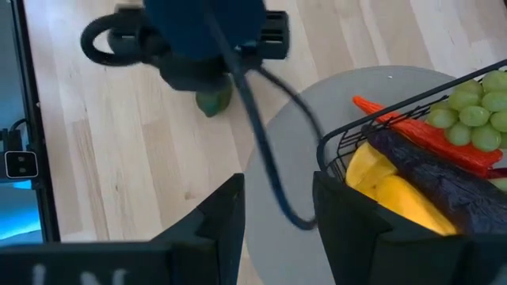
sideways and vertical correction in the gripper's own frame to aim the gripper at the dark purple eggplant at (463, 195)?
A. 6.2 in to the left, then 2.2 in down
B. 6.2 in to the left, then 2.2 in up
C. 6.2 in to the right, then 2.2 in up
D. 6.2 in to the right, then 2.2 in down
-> D
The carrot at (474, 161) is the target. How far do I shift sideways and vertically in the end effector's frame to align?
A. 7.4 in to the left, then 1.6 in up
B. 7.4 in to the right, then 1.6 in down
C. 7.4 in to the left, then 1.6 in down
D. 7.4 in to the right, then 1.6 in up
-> B
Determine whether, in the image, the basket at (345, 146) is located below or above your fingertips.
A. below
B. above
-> B
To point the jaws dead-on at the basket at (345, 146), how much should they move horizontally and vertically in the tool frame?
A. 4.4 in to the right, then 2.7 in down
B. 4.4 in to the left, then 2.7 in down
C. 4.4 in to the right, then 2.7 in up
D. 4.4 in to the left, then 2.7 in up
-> A
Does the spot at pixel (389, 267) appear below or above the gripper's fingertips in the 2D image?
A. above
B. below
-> B
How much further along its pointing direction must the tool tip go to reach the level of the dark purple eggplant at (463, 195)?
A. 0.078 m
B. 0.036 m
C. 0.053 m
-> A
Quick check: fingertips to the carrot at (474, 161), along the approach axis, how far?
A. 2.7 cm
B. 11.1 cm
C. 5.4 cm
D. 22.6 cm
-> B
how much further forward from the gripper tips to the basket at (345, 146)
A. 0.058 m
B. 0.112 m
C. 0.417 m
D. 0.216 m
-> D
